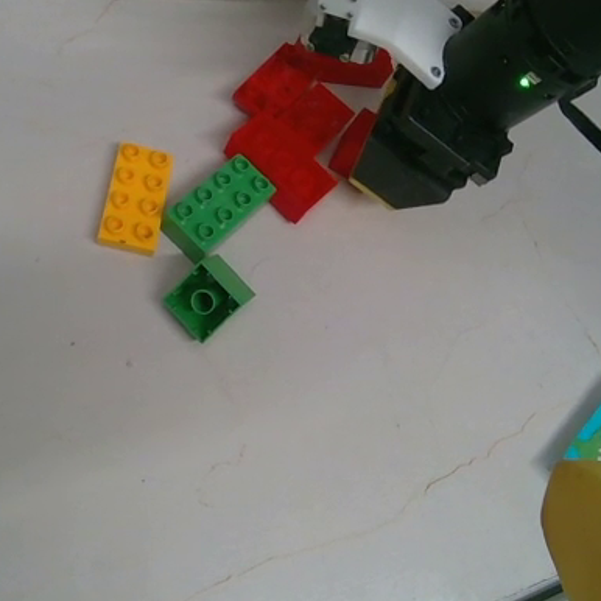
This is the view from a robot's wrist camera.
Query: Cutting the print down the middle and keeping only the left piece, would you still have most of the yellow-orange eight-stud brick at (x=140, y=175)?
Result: yes
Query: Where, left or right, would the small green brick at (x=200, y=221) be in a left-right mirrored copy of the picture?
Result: right
